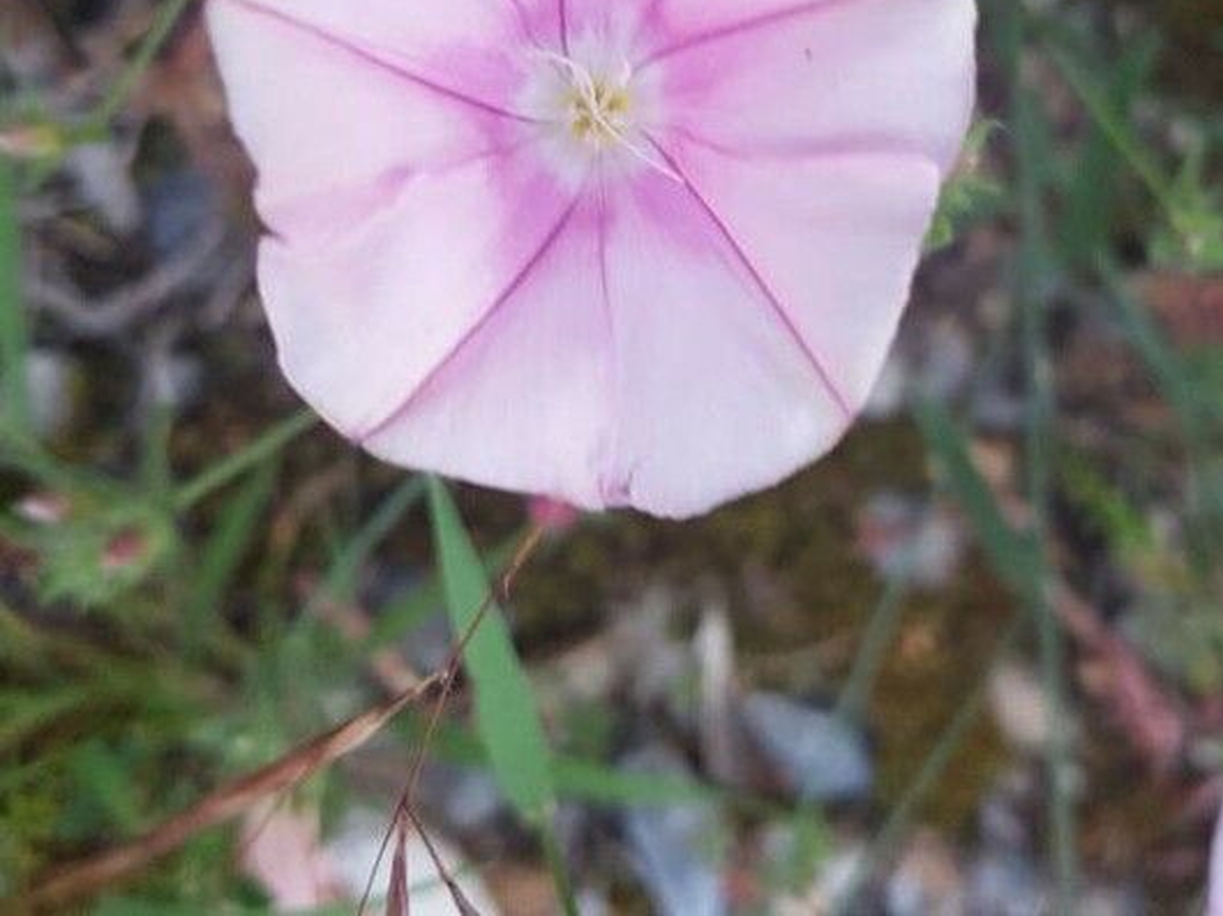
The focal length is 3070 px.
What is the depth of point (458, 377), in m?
0.138
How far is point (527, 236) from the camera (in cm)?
14.3
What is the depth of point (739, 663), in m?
0.209
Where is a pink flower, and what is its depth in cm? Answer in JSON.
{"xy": [584, 104], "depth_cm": 14.4}
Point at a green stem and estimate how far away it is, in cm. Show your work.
Position in the image: (1039, 458)
Endpoints: (1018, 14), (1060, 914)
Span in pixels = √((1060 − 1018)² + (914 − 14)²) = 901 px
Physical span ≈ 5.5 cm
Distance from the camera = focal length × physical span ÷ span in pixels = 3070 × 5.5 ÷ 901 = 18.7 cm
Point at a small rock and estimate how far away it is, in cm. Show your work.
Position in the image: (808, 748)
Endpoints: (744, 700), (868, 792)
Span in pixels = √((868 − 744)² + (792 − 700)²) = 154 px
Physical span ≈ 1.1 cm
Distance from the camera = focal length × physical span ÷ span in pixels = 3070 × 1.1 ÷ 154 = 21.9 cm
